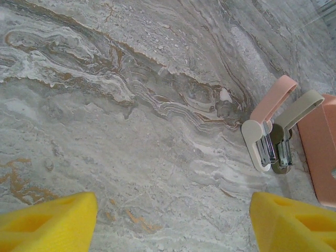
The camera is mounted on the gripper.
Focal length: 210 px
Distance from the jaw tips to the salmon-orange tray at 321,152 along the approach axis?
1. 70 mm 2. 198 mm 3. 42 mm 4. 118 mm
2

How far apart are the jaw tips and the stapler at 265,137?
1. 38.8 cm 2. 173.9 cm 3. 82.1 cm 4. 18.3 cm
4

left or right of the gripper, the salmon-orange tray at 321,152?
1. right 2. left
1

